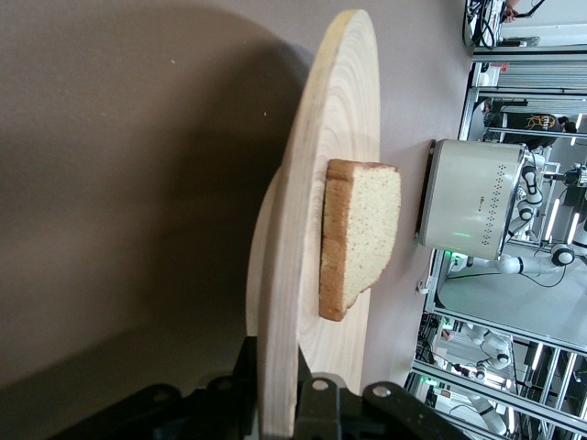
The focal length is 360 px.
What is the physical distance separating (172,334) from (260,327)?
8.3 centimetres

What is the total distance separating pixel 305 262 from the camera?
214 millimetres

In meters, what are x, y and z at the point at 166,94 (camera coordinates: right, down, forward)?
(-0.053, -0.053, 0.145)

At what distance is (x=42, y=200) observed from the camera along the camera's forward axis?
4.36 inches

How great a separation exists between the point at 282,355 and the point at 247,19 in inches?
6.37

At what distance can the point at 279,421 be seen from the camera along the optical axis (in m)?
0.101

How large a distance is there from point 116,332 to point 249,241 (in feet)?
0.303

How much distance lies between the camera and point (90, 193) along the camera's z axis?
0.124 m

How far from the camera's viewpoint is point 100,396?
143 millimetres

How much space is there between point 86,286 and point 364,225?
17.3 centimetres

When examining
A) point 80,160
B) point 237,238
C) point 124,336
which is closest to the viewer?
point 80,160

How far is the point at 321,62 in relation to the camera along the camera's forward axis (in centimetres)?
13.7

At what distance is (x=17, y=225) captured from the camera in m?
0.106

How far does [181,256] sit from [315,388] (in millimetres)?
88

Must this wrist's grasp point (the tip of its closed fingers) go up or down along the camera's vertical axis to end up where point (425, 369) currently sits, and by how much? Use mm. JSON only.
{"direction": "down", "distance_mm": 513}

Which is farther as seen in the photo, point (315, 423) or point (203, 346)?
point (203, 346)

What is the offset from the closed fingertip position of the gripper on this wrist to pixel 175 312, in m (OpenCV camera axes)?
(-0.048, -0.020, 0.007)

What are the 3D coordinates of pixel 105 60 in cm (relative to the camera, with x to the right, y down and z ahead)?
(-6.5, -5.6, 12.0)

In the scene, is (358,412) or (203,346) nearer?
(358,412)

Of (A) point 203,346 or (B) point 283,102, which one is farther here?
(B) point 283,102

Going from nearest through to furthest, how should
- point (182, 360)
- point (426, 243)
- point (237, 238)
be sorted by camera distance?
point (182, 360)
point (237, 238)
point (426, 243)

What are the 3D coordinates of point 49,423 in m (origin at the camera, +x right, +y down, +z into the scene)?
(-0.089, 0.072, 0.126)

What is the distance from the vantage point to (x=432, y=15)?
0.557m

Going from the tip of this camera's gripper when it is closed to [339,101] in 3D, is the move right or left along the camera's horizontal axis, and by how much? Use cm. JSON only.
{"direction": "right", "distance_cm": 3.7}

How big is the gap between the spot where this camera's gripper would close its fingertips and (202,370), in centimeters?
5.7

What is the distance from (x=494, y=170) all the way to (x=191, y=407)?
752mm

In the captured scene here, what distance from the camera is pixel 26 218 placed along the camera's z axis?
0.353 feet
